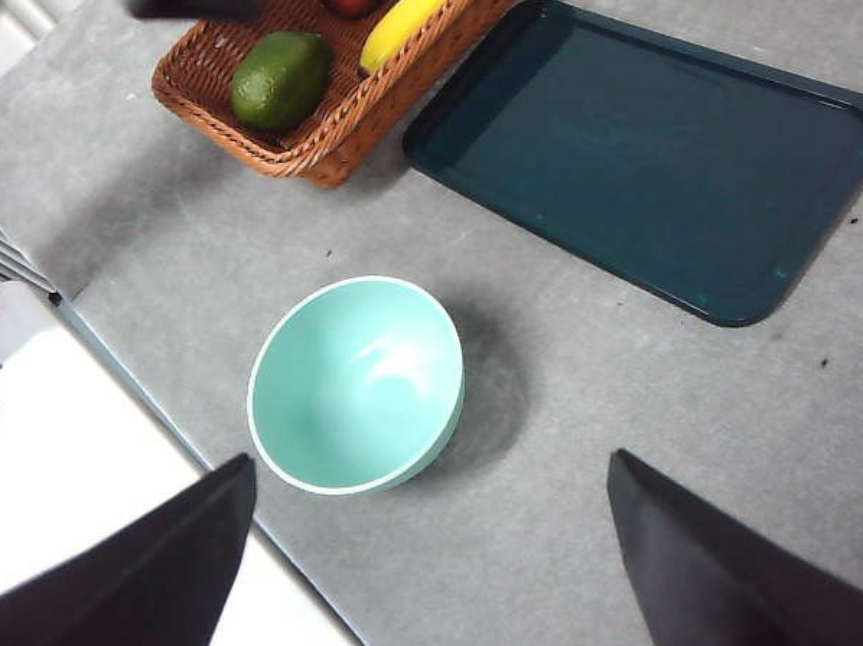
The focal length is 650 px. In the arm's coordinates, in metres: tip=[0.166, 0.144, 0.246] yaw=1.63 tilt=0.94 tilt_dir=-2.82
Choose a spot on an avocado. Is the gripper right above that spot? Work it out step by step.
Avocado: at (280, 80)
Where the gripper would land: (589, 608)
Gap right in the picture: about -0.174 m
Gap up in the picture: about 0.353 m
Picture right, in the arm's axes = (cos(yaw), sin(yaw)) = (cos(1.63), sin(1.63)) = (-0.059, 0.998)
Picture up, in the arm's axes = (-sin(yaw), cos(yaw)) = (-0.998, -0.059)
Move = gap right * picture right + gap up * picture up = -0.174 * (-0.059, 0.998) + 0.353 * (-0.998, -0.059) = (-0.342, -0.194) m
Target = tip + move = (0.166, 0.144) + (-0.342, -0.194) = (-0.176, -0.050) m
Length of the move = sqrt((-0.342)^2 + (-0.194)^2) = 0.393 m
Lined up (within 0.02 m)? 0.393 >= 0.02, so no
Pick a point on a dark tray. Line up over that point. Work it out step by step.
Dark tray: at (694, 167)
Where the gripper would land: (589, 608)
Gap right in the picture: about 0.090 m
Gap up in the picture: about 0.236 m
Picture right, in the arm's axes = (cos(yaw), sin(yaw)) = (cos(1.63), sin(1.63)) = (-0.059, 0.998)
Picture up, in the arm's axes = (-sin(yaw), cos(yaw)) = (-0.998, -0.059)
Move = gap right * picture right + gap up * picture up = 0.090 * (-0.059, 0.998) + 0.236 * (-0.998, -0.059) = (-0.241, 0.076) m
Target = tip + move = (0.166, 0.144) + (-0.241, 0.076) = (-0.075, 0.220) m
Length of the move = sqrt((-0.241)^2 + 0.076^2) = 0.253 m
Lined up to begin with (within 0.02 m)? 0.253 >= 0.02, so no
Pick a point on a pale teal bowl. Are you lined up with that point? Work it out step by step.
Pale teal bowl: at (357, 379)
Where the gripper would land: (589, 608)
Gap right in the picture: about -0.124 m
Gap up in the picture: about 0.130 m
Picture right, in the arm's axes = (cos(yaw), sin(yaw)) = (cos(1.63), sin(1.63)) = (-0.059, 0.998)
Picture up, in the arm's axes = (-sin(yaw), cos(yaw)) = (-0.998, -0.059)
Move = gap right * picture right + gap up * picture up = -0.124 * (-0.059, 0.998) + 0.130 * (-0.998, -0.059) = (-0.122, -0.131) m
Target = tip + move = (0.166, 0.144) + (-0.122, -0.131) = (0.044, 0.013) m
Length of the move = sqrt((-0.122)^2 + (-0.131)^2) = 0.179 m
Lined up (within 0.02 m)? 0.179 >= 0.02, so no
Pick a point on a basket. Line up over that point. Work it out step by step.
Basket: at (360, 108)
Where the gripper would land: (589, 608)
Gap right in the picture: about -0.099 m
Gap up in the picture: about 0.282 m
Picture right, in the arm's axes = (cos(yaw), sin(yaw)) = (cos(1.63), sin(1.63)) = (-0.059, 0.998)
Picture up, in the arm's axes = (-sin(yaw), cos(yaw)) = (-0.998, -0.059)
Move = gap right * picture right + gap up * picture up = -0.099 * (-0.059, 0.998) + 0.282 * (-0.998, -0.059) = (-0.276, -0.115) m
Target = tip + move = (0.166, 0.144) + (-0.276, -0.115) = (-0.110, 0.029) m
Length of the move = sqrt((-0.276)^2 + (-0.115)^2) = 0.299 m
Lined up to begin with (within 0.02 m)? 0.299 >= 0.02, so no
